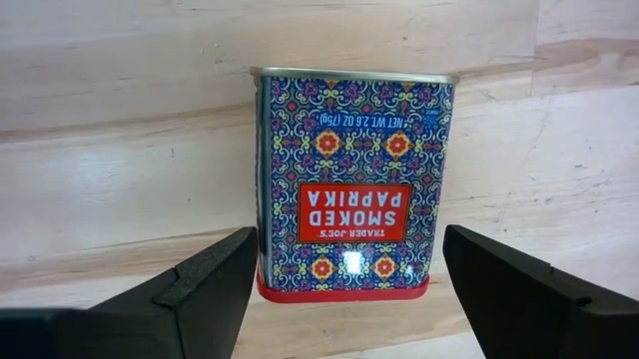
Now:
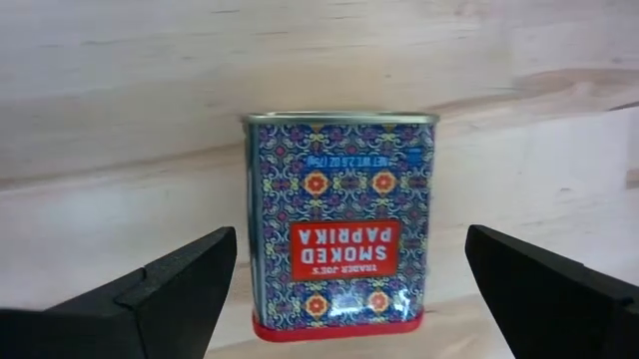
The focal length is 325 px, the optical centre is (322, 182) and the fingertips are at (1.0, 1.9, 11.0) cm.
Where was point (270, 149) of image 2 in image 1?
[281, 103]
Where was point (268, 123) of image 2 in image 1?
[281, 75]
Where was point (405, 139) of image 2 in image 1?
[423, 99]
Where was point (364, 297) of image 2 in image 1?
[371, 262]
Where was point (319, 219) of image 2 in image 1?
[329, 180]
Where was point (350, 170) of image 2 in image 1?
[364, 130]
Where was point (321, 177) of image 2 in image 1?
[334, 136]
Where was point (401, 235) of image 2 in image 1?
[412, 201]
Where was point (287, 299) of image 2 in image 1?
[292, 261]
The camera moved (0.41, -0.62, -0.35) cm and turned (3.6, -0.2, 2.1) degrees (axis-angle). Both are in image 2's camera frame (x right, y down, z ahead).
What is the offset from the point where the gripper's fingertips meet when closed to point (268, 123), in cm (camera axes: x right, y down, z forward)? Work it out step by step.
In image 1: (281, 75)
Lens distortion: small
With the camera's turn undone = (281, 75) rotated by (-3.6, 0.2, -2.1) degrees = (279, 99)
Disparity in y = 99 - 123 = -24 px
Pixels from centre = 99 - 182 = -83 px
Depth = (focal length × move down - pixels from centre × move ahead) / disparity = (325 × (-0.62) - (-83) × (-0.35)) / (-24) = (-201.5 - 29.05) / (-24) = -230.55 / (-24) = 9.6 cm
Right of the camera = (x - centre x) × depth / focal length = (268 - 322) × 9.6 / 325 = -1.6 cm
Down from the camera = (y - centre y) × depth / focal length = (123 - 182) × 9.6 / 325 = -1.7 cm
Offset = (right, down, depth) - fingertips = (-1.6, -1.7, 9.6) - (1.0, 1.9, 11.0) = (-2.6, -3.6, -1.4) cm
If I closed now, would that point be between the fingertips? no
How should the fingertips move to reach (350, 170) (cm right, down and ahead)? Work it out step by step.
In image 1: (364, 130)
Lens distortion: small
With the camera's turn undone = (364, 130) rotated by (-3.6, 0.2, -2.1) degrees = (363, 149)
Disparity in y = 149 - 170 = -21 px
Pixels from centre = 149 - 182 = -33 px
Depth = (focal length × move down - pixels from centre × move ahead) / disparity = (325 × (-0.62) - (-33) × (-0.35)) / (-21) = (-201.5 - 11.55) / (-21) = -213.05 / (-21) = 10.1 cm
Right of the camera = (x - centre x) × depth / focal length = (350 - 322) × 10.1 / 325 = 0.9 cm
Down from the camera = (y - centre y) × depth / focal length = (170 - 182) × 10.1 / 325 = -0.4 cm
Offset = (right, down, depth) - fingertips = (0.9, -0.4, 10.1) - (1.0, 1.9, 11.0) = (-0.1, -2.3, -0.9) cm
If I closed now, would that point be between the fingertips? no
